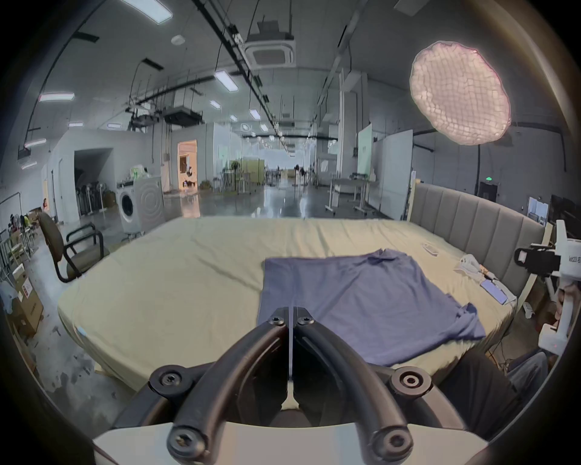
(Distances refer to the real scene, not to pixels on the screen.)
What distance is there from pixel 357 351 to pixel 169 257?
0.757 m

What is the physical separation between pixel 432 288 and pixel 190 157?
27.090ft

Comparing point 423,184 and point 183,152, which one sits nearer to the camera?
point 423,184

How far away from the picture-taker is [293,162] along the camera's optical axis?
7.187 meters

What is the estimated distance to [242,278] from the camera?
0.530 m

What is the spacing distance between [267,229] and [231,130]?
7.911m

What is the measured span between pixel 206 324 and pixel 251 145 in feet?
25.961

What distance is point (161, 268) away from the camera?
1.754 feet

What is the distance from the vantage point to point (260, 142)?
271.43 inches

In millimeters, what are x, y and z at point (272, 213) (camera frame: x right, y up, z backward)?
(-365, 405, -3454)

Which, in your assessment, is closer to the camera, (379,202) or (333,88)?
(379,202)

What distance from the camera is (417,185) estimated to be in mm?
1157

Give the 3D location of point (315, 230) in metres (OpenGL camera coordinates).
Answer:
(0.142, 0.014, -1.000)

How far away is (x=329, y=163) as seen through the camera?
704.8 centimetres

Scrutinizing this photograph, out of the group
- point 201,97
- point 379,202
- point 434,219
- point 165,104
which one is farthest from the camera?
point 201,97

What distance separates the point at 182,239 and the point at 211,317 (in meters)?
0.613

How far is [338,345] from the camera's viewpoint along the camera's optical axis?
66 mm

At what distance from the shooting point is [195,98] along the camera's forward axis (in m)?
5.088

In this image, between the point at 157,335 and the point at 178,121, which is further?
the point at 178,121

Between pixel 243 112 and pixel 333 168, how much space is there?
4826 millimetres

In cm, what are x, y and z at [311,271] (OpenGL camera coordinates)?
(7.3, -13.2, -58.5)

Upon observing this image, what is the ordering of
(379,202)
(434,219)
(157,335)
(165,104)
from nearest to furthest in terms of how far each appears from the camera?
(157,335)
(434,219)
(379,202)
(165,104)

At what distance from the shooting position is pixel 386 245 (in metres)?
0.814
